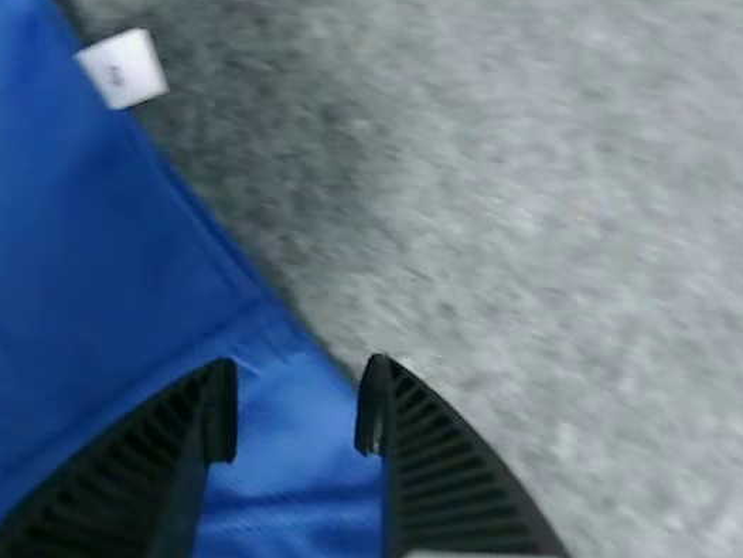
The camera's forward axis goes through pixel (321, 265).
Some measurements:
Compute the position of the white tag relative to the camera in inches. Axis convention: x forward, y left, z up.

(6.3, 1.9, 1.9)

